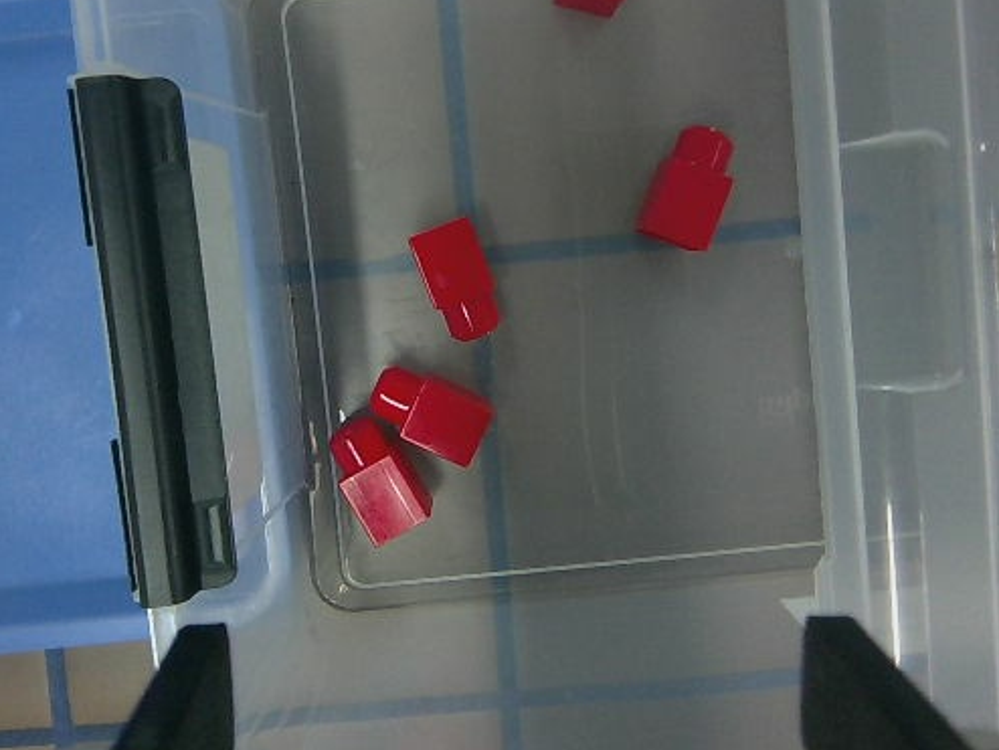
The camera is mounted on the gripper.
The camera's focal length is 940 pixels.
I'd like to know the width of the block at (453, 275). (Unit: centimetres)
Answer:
3.3 cm
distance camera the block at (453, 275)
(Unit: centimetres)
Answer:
44.3 cm
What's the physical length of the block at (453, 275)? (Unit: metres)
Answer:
0.058 m
